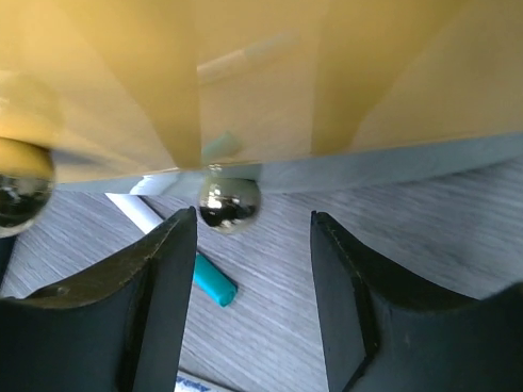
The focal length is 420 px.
* **the surface at (372, 290) vs the surface at (92, 256) closest:** the surface at (372, 290)
* **the surface at (340, 264) vs the surface at (328, 220) closest:** the surface at (340, 264)
* **lens-to-surface at (362, 383) distance:** 0.080 m
